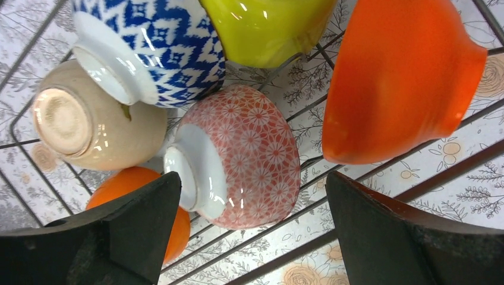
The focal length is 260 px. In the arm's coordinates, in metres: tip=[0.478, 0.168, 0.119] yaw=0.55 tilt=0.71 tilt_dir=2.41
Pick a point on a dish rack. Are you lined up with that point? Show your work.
Dish rack: at (452, 175)
Going straight down, the gripper lands at: (255, 173)
Gap right in the picture ≈ 0.154 m
Gap up in the picture ≈ -0.025 m
Picture right, in the arm's axes = (cos(yaw), sin(yaw)) = (cos(0.55), sin(0.55)) = (0.853, 0.523)
Picture up, in the arm's axes = (-sin(yaw), cos(yaw)) = (-0.523, 0.853)
Move = gap right * picture right + gap up * picture up = 0.154 * (0.853, 0.523) + (-0.025) * (-0.523, 0.853) = (0.144, 0.059) m
Goal = tip + move = (0.478, 0.168) + (0.144, 0.059) = (0.622, 0.227) m
Distance to move = sqrt(0.144^2 + 0.059^2) = 0.156 m
Lined up (within 0.02 m)? 0.156 >= 0.02, so no
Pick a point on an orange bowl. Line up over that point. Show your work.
Orange bowl: at (408, 68)
Going straight down, the gripper lands at: (255, 173)
Gap right in the picture ≈ 0.071 m
Gap up in the picture ≈ 0.058 m
Picture right, in the arm's axes = (cos(yaw), sin(yaw)) = (cos(0.55), sin(0.55)) = (0.853, 0.523)
Picture up, in the arm's axes = (-sin(yaw), cos(yaw)) = (-0.523, 0.853)
Move = gap right * picture right + gap up * picture up = 0.071 * (0.853, 0.523) + 0.058 * (-0.523, 0.853) = (0.030, 0.087) m
Goal = tip + move = (0.478, 0.168) + (0.030, 0.087) = (0.508, 0.255) m
Distance to move = sqrt(0.030^2 + 0.087^2) = 0.092 m
Lined up before the move (within 0.02 m)? 0.092 >= 0.02, so no
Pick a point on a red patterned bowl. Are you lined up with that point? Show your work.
Red patterned bowl: at (232, 154)
Going straight down, the gripper lands at: (255, 173)
Gap right in the picture ≈ -0.014 m
Gap up in the picture ≈ 0.012 m
Picture right, in the arm's axes = (cos(yaw), sin(yaw)) = (cos(0.55), sin(0.55)) = (0.853, 0.523)
Picture up, in the arm's axes = (-sin(yaw), cos(yaw)) = (-0.523, 0.853)
Move = gap right * picture right + gap up * picture up = -0.014 * (0.853, 0.523) + 0.012 * (-0.523, 0.853) = (-0.018, 0.003) m
Goal = tip + move = (0.478, 0.168) + (-0.018, 0.003) = (0.460, 0.171) m
Distance to move = sqrt((-0.018)^2 + 0.003^2) = 0.018 m
Lined up (within 0.02 m)? 0.018 < 0.02, so yes
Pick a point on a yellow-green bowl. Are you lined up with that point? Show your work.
Yellow-green bowl: at (268, 29)
Going straight down, the gripper lands at: (255, 173)
Gap right in the picture ≈ 0.005 m
Gap up in the picture ≈ 0.085 m
Picture right, in the arm's axes = (cos(yaw), sin(yaw)) = (cos(0.55), sin(0.55)) = (0.853, 0.523)
Picture up, in the arm's axes = (-sin(yaw), cos(yaw)) = (-0.523, 0.853)
Move = gap right * picture right + gap up * picture up = 0.005 * (0.853, 0.523) + 0.085 * (-0.523, 0.853) = (-0.040, 0.075) m
Goal = tip + move = (0.478, 0.168) + (-0.040, 0.075) = (0.438, 0.243) m
Distance to move = sqrt((-0.040)^2 + 0.075^2) = 0.085 m
Lined up (within 0.02 m)? 0.085 >= 0.02, so no
